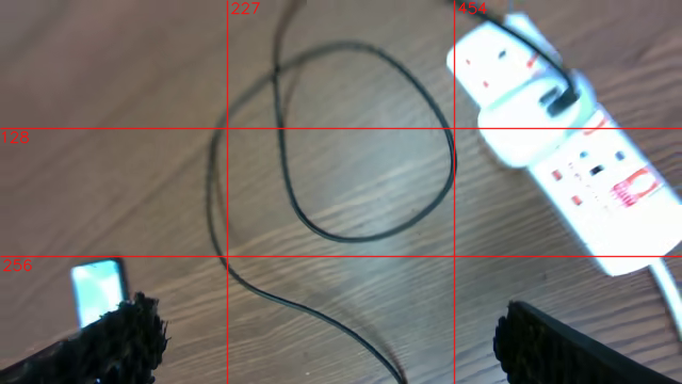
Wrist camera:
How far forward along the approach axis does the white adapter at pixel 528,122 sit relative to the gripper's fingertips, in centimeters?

15.3cm

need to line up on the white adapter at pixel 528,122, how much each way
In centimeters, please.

12.4cm right; 1.8cm up

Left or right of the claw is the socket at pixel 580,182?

right

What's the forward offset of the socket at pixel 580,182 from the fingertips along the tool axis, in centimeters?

15.6cm

